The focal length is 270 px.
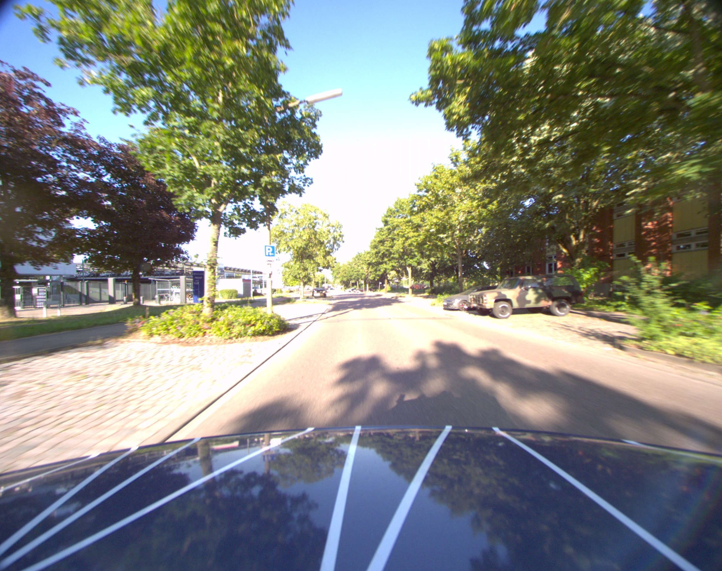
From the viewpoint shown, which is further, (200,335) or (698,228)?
(698,228)

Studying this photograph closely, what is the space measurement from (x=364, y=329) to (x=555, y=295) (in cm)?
890

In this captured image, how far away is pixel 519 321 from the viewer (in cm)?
1239

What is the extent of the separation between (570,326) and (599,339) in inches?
103

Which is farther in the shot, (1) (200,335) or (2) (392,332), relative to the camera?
(2) (392,332)

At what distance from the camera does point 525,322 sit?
11910mm

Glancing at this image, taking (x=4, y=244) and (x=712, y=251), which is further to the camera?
(x=712, y=251)

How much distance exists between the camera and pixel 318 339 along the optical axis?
8743 mm

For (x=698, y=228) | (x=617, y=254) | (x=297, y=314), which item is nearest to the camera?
(x=297, y=314)

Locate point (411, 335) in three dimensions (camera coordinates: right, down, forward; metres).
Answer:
(1.71, 1.72, 9.09)

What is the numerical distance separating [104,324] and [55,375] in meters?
6.59

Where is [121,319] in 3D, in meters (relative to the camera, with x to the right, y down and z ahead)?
(-11.57, 1.61, 12.73)

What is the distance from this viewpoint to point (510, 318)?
12154 millimetres

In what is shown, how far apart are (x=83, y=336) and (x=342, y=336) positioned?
8.42m

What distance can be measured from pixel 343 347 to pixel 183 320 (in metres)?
5.15

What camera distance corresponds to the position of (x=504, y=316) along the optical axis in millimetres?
12189

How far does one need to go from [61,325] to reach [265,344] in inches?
351

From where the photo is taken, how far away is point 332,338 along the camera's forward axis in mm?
8910

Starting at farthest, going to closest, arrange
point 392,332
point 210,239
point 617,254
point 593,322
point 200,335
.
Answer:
point 617,254 → point 593,322 → point 392,332 → point 210,239 → point 200,335

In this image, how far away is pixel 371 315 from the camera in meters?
15.8

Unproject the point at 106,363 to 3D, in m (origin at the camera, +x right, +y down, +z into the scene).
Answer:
(-5.74, 1.75, 5.92)

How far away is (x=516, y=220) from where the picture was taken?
839 inches

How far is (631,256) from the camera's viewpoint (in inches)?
983
